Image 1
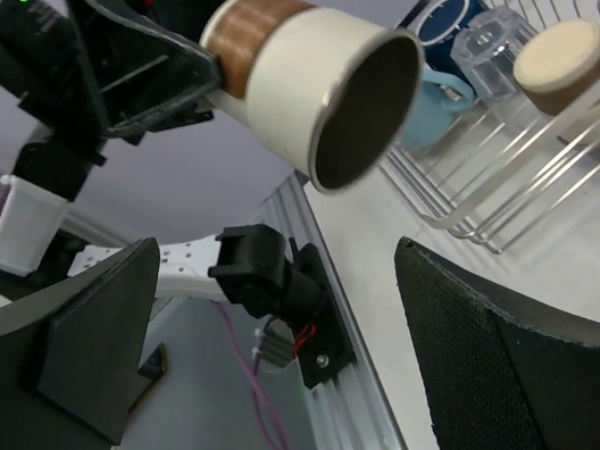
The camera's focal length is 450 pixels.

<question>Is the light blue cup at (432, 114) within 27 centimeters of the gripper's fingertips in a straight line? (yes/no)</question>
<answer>No</answer>
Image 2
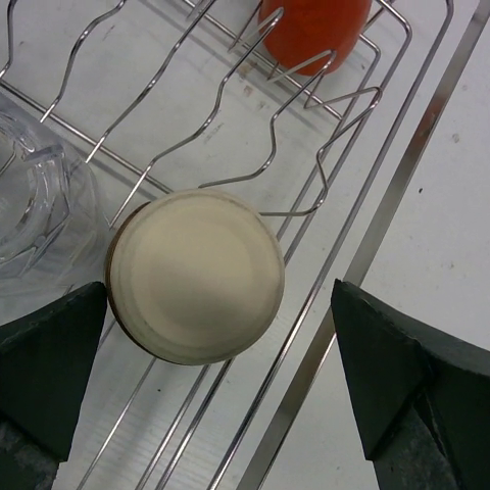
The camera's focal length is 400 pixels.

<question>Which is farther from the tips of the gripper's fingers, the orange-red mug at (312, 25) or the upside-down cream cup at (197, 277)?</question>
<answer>The orange-red mug</answer>
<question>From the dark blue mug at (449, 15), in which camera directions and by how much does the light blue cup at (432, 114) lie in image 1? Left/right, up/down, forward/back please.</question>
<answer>Left 0.9 centimeters, down 10.2 centimeters and forward 3.0 centimeters</answer>
